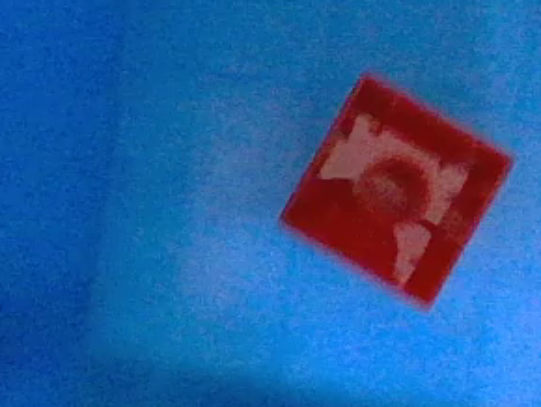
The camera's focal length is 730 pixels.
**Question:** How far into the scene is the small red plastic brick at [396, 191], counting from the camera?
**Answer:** Roughly 0.14 m.

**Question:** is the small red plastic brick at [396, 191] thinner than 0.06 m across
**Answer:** Yes.

